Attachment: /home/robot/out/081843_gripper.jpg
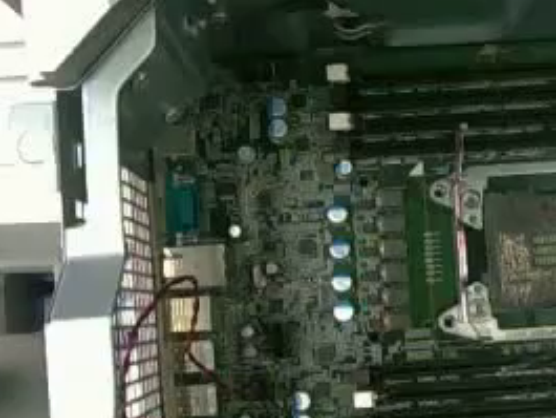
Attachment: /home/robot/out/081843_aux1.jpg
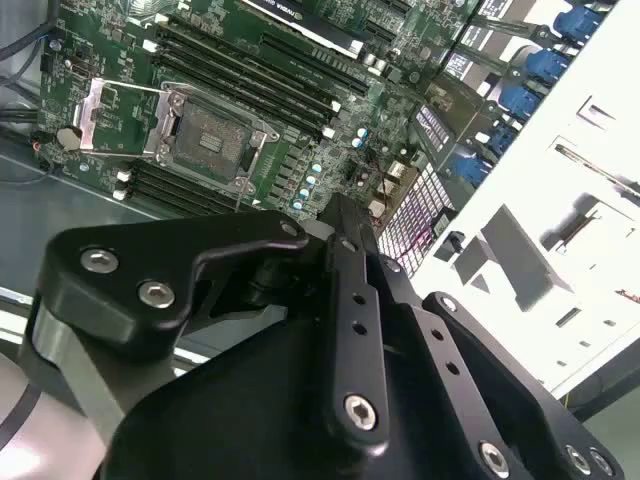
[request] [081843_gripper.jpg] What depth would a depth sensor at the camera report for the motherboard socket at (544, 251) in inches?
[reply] 13.6 in.
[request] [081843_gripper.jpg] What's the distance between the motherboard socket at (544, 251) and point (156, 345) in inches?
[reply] 6.5 in.
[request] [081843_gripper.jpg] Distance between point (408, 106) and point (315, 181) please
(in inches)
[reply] 2.0 in.
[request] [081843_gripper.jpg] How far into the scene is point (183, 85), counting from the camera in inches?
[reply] 11.6 in.
